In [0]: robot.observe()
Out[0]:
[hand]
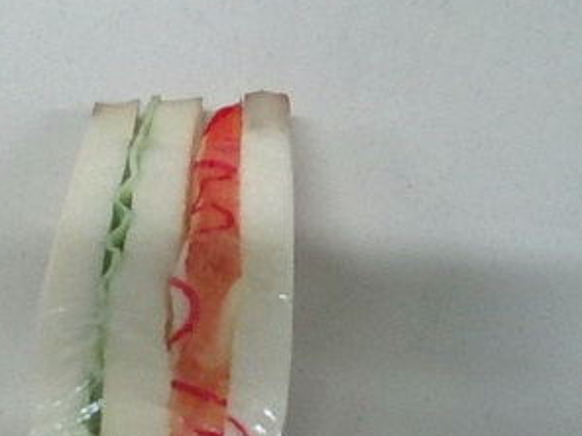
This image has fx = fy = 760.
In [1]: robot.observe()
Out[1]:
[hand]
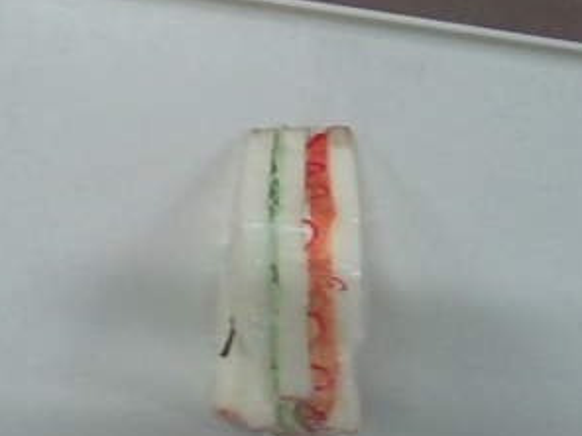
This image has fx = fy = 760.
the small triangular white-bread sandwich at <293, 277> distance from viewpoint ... 33 centimeters
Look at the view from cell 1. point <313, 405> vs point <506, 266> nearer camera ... point <313, 405>
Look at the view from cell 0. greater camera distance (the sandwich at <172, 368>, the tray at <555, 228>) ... the tray
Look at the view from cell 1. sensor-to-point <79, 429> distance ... 38 centimeters
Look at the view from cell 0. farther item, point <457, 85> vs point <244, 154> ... point <457, 85>
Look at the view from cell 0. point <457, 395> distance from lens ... 22 centimeters
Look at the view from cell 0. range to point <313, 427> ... 22 centimeters
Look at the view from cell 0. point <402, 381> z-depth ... 22 centimeters
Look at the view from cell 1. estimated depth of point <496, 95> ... 37 centimeters
